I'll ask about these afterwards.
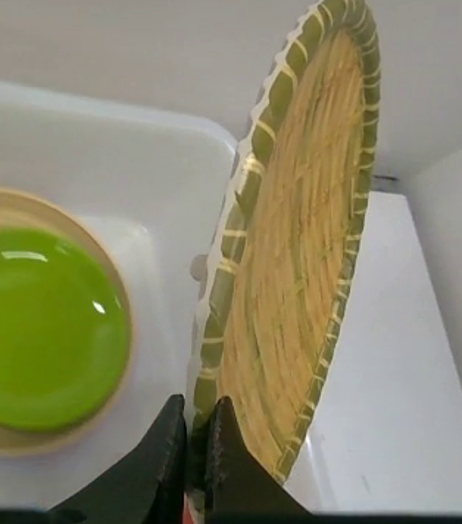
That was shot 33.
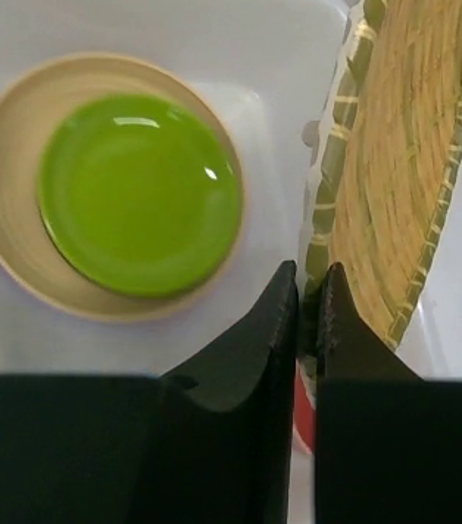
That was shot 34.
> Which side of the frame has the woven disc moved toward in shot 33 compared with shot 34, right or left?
Left
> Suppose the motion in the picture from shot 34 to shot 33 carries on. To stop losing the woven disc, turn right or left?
Left
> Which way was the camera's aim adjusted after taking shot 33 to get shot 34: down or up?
Down
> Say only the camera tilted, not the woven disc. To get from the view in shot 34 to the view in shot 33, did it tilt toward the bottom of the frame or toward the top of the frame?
Toward the top of the frame
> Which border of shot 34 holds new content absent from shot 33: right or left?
Left
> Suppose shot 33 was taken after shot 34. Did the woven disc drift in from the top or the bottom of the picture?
The top
